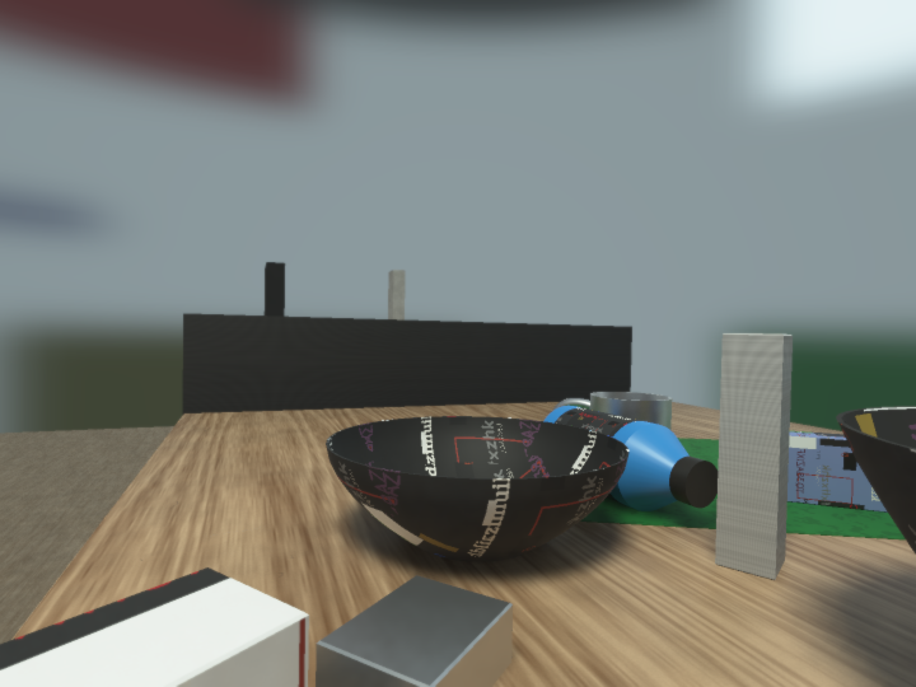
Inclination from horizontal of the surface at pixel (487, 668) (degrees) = 90 degrees
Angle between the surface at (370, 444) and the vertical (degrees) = 28 degrees
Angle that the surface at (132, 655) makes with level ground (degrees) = 0 degrees
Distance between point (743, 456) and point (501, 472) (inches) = 6in
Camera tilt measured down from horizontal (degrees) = 1 degree
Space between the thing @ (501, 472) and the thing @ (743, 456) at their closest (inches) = 2in
